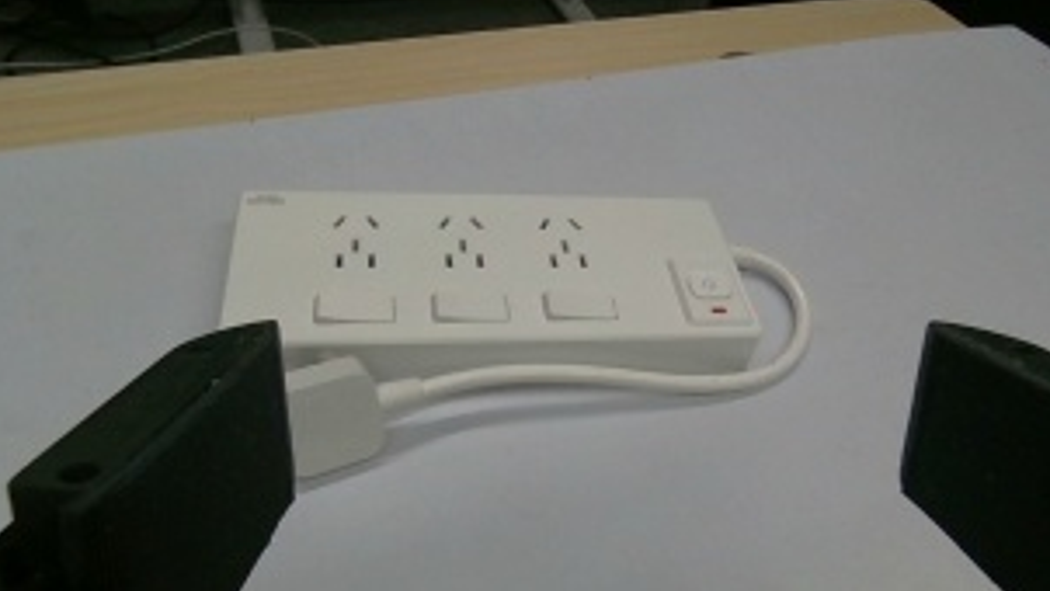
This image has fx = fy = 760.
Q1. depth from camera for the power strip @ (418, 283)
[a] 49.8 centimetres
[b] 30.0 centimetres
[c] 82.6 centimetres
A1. b

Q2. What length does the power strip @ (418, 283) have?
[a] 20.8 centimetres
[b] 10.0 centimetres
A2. a

